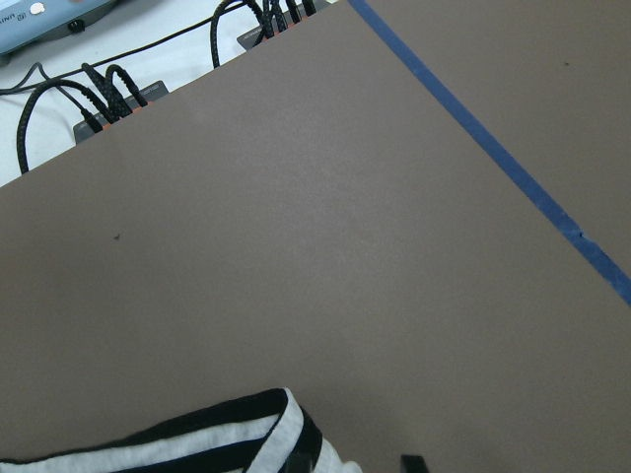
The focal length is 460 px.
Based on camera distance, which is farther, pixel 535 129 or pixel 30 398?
pixel 535 129

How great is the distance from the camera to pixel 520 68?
291mm

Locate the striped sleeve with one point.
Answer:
(227, 429)

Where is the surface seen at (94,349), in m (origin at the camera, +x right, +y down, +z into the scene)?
(-0.119, 0.061, 0.244)

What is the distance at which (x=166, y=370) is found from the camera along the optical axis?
0.235 m

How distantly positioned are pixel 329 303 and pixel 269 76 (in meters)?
0.165

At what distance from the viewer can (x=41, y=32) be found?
471mm

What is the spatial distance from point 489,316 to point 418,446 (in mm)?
72

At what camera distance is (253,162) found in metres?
0.284

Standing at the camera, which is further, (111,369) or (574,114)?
(574,114)

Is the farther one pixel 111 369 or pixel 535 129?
pixel 535 129

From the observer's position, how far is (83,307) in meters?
0.255

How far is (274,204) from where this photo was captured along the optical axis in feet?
0.886

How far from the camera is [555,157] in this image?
0.263m

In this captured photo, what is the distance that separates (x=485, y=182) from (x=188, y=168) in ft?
0.588

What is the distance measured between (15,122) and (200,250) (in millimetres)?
330

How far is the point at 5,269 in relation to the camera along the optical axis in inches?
10.67

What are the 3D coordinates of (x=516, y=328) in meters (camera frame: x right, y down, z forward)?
(0.099, 0.047, 0.227)
